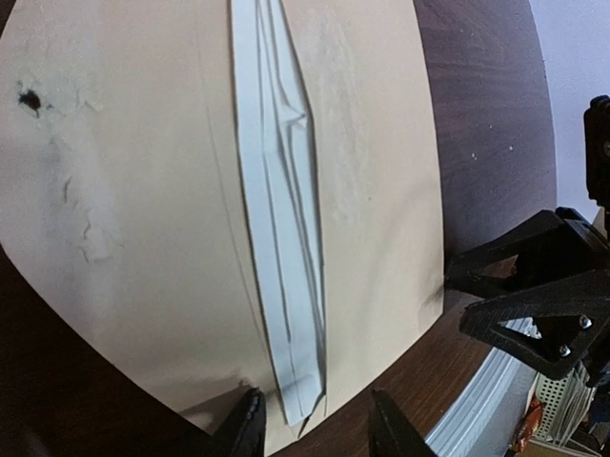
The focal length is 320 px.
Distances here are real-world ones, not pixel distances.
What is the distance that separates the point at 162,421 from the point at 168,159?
2.77 inches

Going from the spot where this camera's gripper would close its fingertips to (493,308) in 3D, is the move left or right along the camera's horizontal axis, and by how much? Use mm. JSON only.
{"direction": "right", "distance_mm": 80}

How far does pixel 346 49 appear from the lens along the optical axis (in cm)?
10.4

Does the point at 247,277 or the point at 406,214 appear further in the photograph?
the point at 406,214

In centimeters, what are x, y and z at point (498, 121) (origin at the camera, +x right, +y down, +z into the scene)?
(15.1, -9.6, 22.1)

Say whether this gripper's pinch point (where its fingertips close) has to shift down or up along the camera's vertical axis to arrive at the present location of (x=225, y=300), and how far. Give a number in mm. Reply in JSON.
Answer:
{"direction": "up", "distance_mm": 36}

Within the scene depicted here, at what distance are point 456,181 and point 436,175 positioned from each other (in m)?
0.026

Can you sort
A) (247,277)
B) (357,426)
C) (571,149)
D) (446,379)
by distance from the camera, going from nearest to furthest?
(247,277), (357,426), (446,379), (571,149)

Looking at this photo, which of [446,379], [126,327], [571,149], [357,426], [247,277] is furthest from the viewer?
[571,149]

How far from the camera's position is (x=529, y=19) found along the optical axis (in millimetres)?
368

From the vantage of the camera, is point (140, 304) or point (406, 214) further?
point (406, 214)

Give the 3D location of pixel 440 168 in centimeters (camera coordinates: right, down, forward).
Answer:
(6.7, -3.6, 15.7)

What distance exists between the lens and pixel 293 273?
0.322 feet

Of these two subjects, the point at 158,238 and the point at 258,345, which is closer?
the point at 158,238

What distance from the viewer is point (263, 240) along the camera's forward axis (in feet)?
0.294

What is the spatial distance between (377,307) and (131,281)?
96 millimetres

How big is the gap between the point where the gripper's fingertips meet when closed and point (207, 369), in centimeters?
3.7

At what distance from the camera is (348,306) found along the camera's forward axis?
11.7cm

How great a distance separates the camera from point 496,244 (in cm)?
15.8

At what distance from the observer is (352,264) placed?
0.380 feet

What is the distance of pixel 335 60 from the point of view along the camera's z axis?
101mm

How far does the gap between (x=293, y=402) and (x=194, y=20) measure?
0.123 metres

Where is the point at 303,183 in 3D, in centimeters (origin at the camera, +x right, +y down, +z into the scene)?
(-0.3, -1.7, 9.7)

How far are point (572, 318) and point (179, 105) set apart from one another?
0.619 ft

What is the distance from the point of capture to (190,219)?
2.95 inches

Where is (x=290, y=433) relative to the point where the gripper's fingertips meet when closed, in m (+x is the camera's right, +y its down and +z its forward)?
(-0.010, 0.020, 0.011)

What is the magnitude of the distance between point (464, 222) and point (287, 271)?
0.438ft
